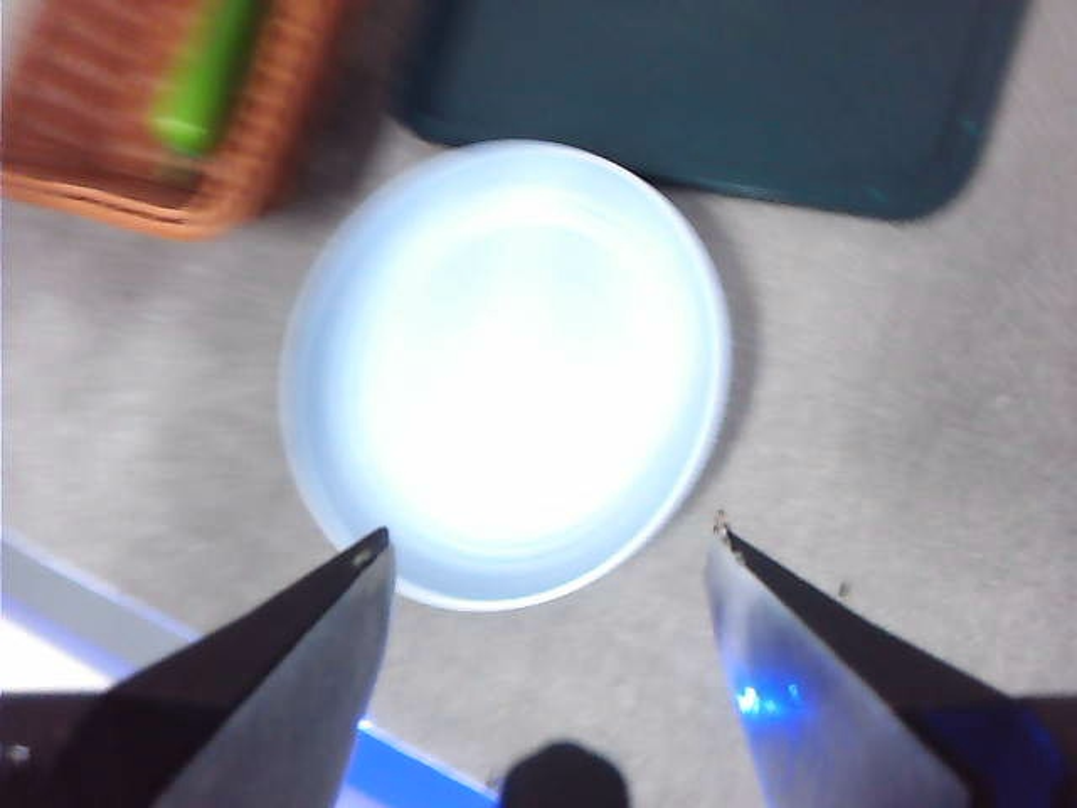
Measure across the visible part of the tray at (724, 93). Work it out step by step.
Physical size ~ 26.3 cm
Edges: (396, 111), (995, 111)
Size in pixels = 995 - 396 = 599 px
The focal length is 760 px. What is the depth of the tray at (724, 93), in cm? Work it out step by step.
Distance from the camera = focal length * physical size / size in pixels = 760 * 26.3 / 599 = 33.4 cm
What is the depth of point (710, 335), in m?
0.314
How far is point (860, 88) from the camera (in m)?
0.308
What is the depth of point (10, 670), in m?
0.416
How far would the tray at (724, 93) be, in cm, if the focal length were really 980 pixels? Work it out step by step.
Distance from the camera = focal length * physical size / size in pixels = 980 * 26.3 / 599 = 43.0 cm
